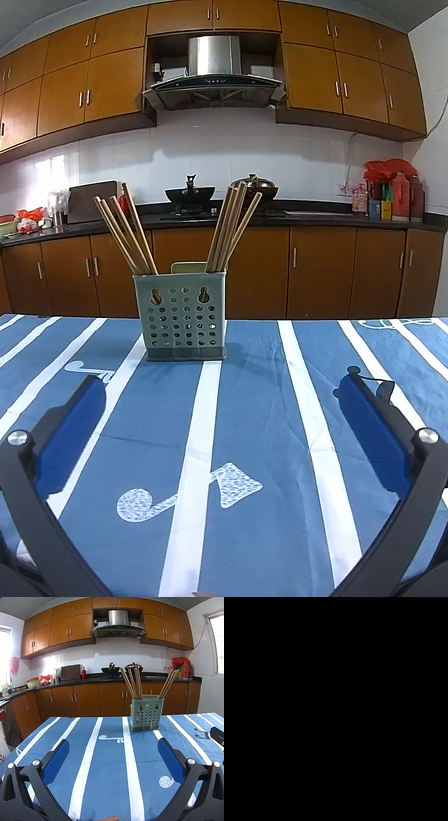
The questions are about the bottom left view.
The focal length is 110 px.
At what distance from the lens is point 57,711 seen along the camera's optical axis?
161.8 cm

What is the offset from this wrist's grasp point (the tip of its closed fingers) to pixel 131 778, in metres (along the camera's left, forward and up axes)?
(-0.047, 0.094, -0.142)

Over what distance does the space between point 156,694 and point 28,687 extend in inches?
98.48

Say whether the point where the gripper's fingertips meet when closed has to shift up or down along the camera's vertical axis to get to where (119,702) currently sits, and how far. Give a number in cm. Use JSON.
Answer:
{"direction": "up", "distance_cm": 13.4}

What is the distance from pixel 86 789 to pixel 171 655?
2.547 metres

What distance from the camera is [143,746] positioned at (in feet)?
1.139

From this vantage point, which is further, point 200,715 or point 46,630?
point 46,630

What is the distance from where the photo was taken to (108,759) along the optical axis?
297 millimetres

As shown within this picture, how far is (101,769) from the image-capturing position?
0.258 meters

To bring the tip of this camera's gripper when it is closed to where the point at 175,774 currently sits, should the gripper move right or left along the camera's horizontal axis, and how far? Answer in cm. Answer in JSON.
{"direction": "right", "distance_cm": 5.2}

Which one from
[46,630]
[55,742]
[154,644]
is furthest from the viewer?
[154,644]

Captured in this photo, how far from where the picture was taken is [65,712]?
1.628 metres

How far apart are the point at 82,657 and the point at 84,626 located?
64.7 cm

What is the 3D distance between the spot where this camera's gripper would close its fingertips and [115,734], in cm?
30.8

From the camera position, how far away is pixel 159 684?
4.958 feet

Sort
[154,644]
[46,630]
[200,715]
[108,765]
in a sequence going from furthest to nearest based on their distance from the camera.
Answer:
1. [154,644]
2. [46,630]
3. [200,715]
4. [108,765]

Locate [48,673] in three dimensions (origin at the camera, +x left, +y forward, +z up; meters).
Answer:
(1.391, 1.933, 0.771)

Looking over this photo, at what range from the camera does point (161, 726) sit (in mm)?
464

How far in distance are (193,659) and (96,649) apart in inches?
80.34

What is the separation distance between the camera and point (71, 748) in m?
0.345

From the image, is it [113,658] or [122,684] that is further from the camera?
[113,658]

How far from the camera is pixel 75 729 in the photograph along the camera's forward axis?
1.544ft

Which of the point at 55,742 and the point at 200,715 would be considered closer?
the point at 55,742

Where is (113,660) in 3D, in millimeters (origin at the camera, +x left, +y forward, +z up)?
(-29, 1906, 940)

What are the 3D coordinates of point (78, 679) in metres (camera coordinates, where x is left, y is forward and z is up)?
(0.603, 1.796, 0.527)

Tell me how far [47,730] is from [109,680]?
1.184 metres

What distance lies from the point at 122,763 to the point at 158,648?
230.1 cm
